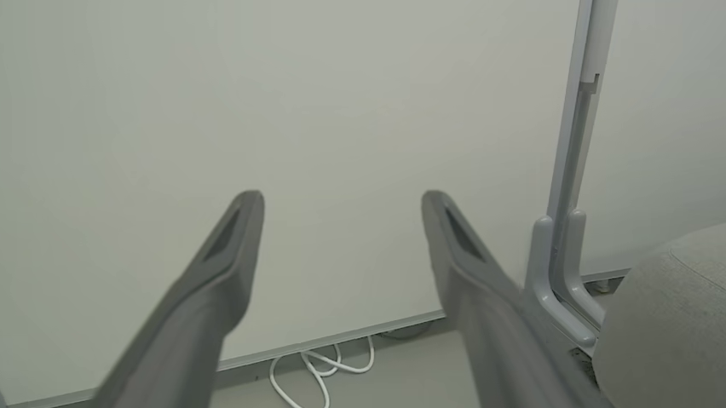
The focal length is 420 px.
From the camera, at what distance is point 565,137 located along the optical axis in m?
0.735

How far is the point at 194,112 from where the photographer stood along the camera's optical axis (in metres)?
0.533

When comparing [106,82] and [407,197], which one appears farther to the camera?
[407,197]

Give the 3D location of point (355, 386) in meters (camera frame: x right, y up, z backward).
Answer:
(-0.012, -0.321, -0.755)

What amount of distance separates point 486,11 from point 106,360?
2.568 ft

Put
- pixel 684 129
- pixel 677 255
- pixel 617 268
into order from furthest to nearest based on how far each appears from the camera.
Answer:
pixel 617 268, pixel 684 129, pixel 677 255

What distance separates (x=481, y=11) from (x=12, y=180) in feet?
2.207

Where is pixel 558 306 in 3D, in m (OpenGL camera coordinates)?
(0.380, -0.198, -0.823)

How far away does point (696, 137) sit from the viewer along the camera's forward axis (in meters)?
0.837

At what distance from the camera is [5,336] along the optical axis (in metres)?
0.577

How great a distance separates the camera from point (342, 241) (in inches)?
26.82

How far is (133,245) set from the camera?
0.580 meters

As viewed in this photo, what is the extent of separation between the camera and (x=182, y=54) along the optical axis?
19.67 inches

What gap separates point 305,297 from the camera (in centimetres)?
70.4

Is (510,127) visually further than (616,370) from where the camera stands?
Yes

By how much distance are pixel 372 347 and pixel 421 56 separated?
0.552m

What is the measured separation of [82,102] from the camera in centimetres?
48.8

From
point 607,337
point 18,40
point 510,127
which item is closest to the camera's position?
point 18,40

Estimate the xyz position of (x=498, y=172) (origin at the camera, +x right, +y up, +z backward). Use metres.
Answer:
(0.236, 0.056, -0.722)

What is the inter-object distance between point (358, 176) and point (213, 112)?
231mm

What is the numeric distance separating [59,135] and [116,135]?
0.065m

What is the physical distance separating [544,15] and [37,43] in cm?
69.1

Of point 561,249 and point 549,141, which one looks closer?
point 549,141
